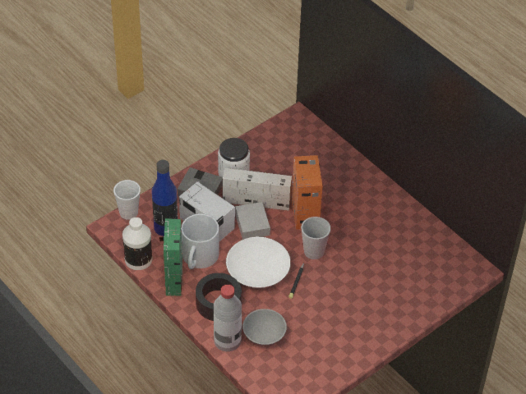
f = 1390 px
Measured point to point, the bottle @ (163, 198) and the spot at pixel (351, 108) are 0.57 meters apart.
Along the camera's viewing axis, the bottle @ (163, 198) is 3.32 meters out.
From the viewpoint of this photo, the bowl @ (258, 262) is 3.38 meters away.
In the depth comparison of the spot at pixel (236, 296) and the spot at pixel (204, 150), the closer one is the spot at pixel (236, 296).
In this image, the depth of the box @ (256, 188) is roughly 3.45 meters.
